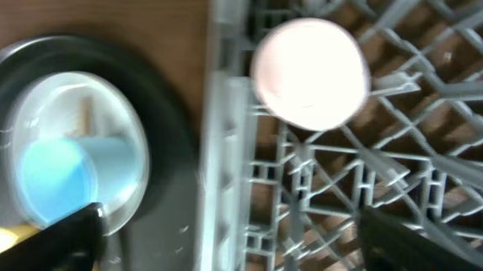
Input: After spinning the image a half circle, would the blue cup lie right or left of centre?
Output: right
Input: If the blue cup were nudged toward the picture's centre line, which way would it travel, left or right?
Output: right
